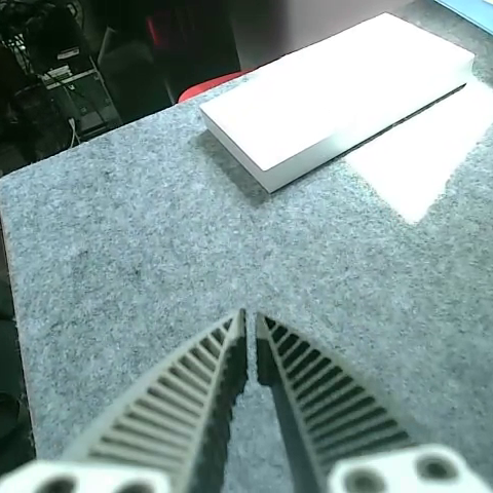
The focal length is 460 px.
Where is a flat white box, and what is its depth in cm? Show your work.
Pixel: (337, 92)
Edges: (228, 151), (435, 36)
Apparent size = sqrt((435 - 228)^2 + (151 - 36)^2) = 237 px
Actual size ≈ 19.0 cm
Distance = focal length * actual size / apparent size = 460 * 19.0 / 237 = 36.9 cm
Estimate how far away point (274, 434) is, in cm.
21.9
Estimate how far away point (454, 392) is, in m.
0.22
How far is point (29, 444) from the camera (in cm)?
54.0
